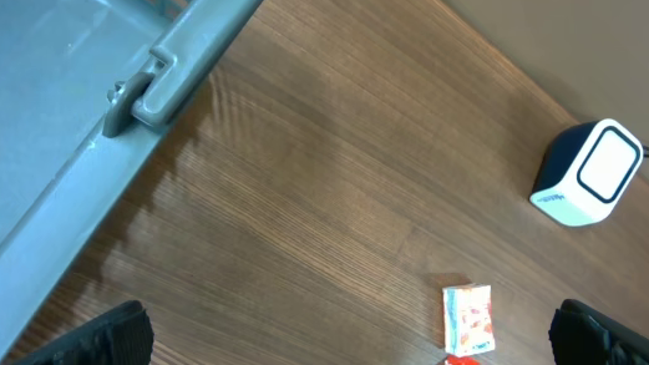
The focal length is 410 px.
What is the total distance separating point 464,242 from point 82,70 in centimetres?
43.2

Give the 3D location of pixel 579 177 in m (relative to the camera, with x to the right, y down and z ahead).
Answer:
(0.308, -0.006, 0.464)

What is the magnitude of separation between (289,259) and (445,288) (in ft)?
0.612

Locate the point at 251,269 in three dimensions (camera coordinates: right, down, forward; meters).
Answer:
(-0.070, 0.084, 0.396)

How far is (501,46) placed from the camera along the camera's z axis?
0.532 metres

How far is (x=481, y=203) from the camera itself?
1.610ft

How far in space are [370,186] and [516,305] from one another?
243 millimetres

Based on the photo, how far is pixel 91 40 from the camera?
381 mm

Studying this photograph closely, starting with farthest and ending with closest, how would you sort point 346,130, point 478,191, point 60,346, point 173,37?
point 478,191 > point 346,130 > point 173,37 > point 60,346

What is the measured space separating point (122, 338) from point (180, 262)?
0.306 meters

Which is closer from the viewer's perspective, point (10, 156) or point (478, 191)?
point (10, 156)

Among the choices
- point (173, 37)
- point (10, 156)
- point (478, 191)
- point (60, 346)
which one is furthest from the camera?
point (478, 191)

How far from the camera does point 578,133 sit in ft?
1.596

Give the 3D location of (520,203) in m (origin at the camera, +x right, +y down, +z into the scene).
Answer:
(0.256, 0.028, 0.510)

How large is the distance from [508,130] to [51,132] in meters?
0.505

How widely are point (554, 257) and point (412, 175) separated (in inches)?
9.31

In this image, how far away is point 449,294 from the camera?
0.441 meters

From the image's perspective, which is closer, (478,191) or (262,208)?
(262,208)

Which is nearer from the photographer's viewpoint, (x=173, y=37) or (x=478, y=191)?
(x=173, y=37)

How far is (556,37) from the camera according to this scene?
1.568ft

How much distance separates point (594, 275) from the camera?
53.4cm

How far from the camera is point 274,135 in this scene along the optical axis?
0.422m

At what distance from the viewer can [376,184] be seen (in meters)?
0.450
